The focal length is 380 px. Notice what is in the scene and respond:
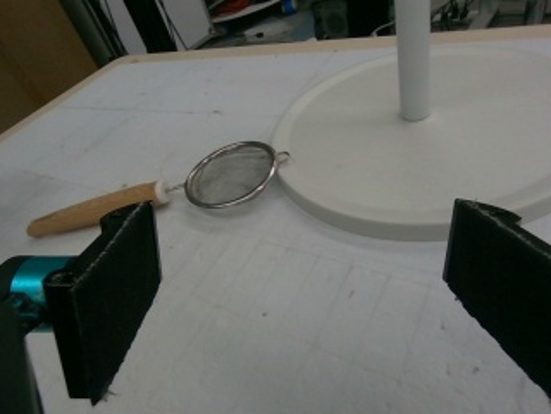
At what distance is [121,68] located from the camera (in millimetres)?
597

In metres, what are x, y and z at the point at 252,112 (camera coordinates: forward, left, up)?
(0.354, 0.022, 0.089)

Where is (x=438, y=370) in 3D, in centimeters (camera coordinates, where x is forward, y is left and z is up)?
(15.0, -6.4, -6.5)

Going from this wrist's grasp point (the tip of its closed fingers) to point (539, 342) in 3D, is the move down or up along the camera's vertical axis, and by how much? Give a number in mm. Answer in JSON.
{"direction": "down", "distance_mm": 18}

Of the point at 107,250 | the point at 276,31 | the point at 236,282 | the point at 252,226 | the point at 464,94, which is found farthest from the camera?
the point at 276,31

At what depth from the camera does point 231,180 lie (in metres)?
0.28

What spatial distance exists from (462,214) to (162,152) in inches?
11.80

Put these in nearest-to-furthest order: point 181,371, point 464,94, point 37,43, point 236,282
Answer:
point 181,371
point 236,282
point 464,94
point 37,43

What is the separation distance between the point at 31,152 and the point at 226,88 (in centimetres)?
24.7

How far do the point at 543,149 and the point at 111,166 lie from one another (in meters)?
0.34

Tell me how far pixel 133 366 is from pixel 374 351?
119mm

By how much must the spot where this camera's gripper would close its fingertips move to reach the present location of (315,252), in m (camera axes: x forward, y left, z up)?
(0.097, -0.017, -0.019)

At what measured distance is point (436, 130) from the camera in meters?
0.24

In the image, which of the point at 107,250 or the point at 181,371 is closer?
the point at 107,250

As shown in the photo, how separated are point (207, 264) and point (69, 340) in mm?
163

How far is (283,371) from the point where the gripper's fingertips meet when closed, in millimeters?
85

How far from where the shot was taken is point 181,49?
2340 millimetres

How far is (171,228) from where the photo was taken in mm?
260

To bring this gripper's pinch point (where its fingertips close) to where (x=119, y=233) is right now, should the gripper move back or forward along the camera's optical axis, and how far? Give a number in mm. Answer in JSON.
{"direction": "back", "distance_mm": 34}

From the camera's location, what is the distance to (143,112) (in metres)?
0.43

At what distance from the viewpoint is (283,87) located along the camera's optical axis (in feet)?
1.24

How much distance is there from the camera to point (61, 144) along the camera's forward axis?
0.43 m

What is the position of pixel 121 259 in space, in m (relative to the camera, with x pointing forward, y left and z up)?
(0.078, 0.033, -0.011)

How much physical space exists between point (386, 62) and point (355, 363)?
25.9cm

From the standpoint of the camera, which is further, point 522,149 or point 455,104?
point 455,104

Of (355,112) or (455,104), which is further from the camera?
(355,112)

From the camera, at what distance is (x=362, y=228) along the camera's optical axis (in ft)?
0.68
